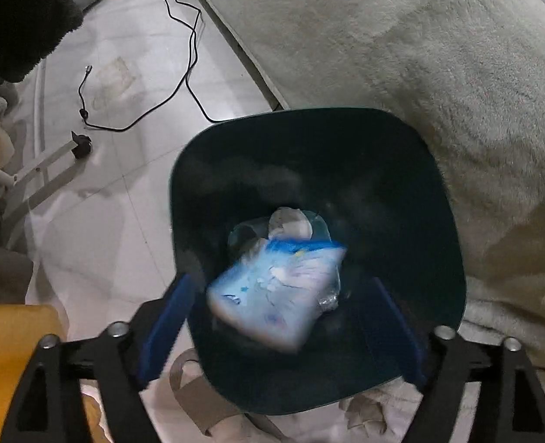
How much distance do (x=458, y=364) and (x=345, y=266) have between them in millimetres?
378

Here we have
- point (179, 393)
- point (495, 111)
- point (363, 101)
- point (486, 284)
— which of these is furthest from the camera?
point (179, 393)

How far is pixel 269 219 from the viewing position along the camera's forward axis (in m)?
0.443

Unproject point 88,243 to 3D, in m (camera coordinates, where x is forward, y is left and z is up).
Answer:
(0.425, 0.355, -0.047)

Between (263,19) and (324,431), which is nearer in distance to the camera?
(263,19)

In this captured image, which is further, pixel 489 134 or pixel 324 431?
pixel 324 431

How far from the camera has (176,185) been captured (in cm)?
17.9

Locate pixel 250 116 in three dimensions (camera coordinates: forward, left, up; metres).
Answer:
(0.188, 0.017, 0.078)

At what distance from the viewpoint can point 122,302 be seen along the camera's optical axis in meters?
0.414

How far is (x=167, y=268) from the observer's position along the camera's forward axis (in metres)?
0.435

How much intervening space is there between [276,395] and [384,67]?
0.275 m

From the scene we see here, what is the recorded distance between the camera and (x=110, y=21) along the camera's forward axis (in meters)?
0.550

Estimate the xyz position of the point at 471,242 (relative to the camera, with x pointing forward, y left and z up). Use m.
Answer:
(0.176, -0.164, -0.020)

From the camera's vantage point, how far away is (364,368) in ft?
0.622

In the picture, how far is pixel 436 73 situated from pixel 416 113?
42 millimetres

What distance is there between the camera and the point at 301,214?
0.433 m

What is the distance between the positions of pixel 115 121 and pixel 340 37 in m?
0.492

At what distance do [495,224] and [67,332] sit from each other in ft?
2.204

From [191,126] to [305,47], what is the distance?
0.303 m

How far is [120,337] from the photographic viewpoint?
2.65 inches

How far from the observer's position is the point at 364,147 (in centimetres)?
24.8

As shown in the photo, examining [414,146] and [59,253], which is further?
[59,253]

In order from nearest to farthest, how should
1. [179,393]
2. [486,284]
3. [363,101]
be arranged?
[486,284]
[363,101]
[179,393]
